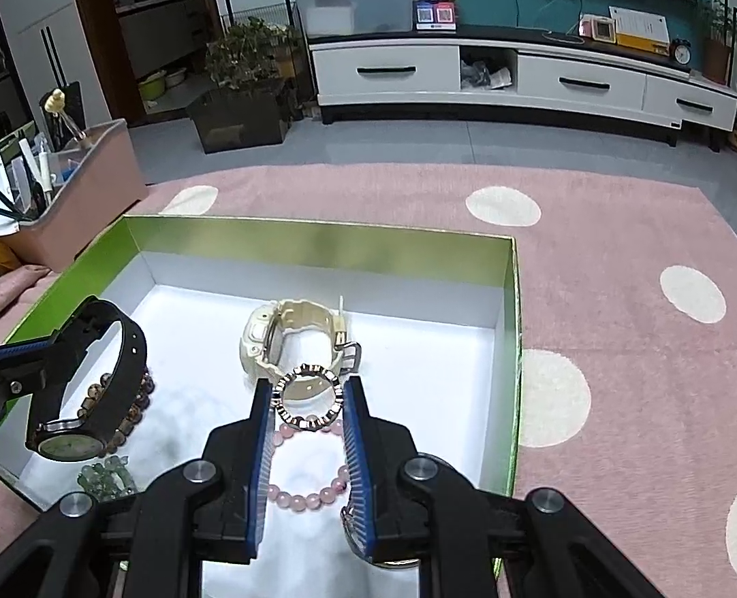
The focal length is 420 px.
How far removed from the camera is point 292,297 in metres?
0.29

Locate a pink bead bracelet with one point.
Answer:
(311, 496)

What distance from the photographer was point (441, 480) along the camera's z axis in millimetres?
75

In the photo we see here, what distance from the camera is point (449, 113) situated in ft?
5.39

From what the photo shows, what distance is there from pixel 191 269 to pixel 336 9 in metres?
1.55

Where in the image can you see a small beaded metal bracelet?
[308,404]

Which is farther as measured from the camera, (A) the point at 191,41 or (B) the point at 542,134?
(A) the point at 191,41

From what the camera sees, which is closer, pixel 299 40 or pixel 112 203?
pixel 112 203

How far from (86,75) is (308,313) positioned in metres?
2.70

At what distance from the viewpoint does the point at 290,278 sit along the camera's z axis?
27.7 centimetres

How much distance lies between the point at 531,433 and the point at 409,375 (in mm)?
81

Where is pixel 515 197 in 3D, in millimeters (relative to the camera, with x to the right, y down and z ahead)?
(144, -95, 379)

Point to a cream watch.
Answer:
[279, 328]

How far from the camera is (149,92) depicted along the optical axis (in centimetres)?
252.5

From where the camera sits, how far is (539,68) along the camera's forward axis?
139.9cm

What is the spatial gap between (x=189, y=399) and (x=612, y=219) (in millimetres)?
389

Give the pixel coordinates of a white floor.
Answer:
(441,333)

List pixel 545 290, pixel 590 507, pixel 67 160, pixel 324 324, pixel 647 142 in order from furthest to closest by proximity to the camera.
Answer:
pixel 647 142 → pixel 67 160 → pixel 545 290 → pixel 324 324 → pixel 590 507

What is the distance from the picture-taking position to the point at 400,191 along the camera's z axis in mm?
401

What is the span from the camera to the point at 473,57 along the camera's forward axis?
4.985ft

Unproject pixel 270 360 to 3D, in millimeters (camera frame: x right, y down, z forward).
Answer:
(-56, 36, 235)

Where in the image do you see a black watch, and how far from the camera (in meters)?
(114,380), 0.140 meters
